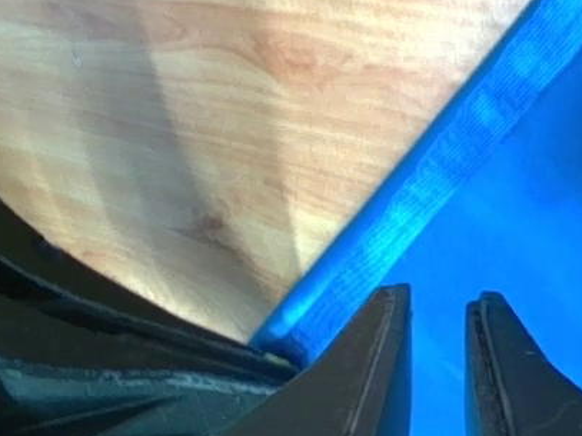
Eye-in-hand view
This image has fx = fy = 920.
### How far from the camera would you say the surface at x=110, y=189 is? Round it. Say it as you would aloud.
Thirty centimetres

### How far from the camera would you say the surface at x=522, y=236 is? Round it. Say it as you would aloud.
Nineteen centimetres

### How far from the camera would you say the surface at x=93, y=293 is? Round it. Say it as you would aloud.
Twenty-four centimetres

### How far from the camera would you say the surface at x=316, y=25 is? Round it. Say it as you would aloud.
Twenty centimetres

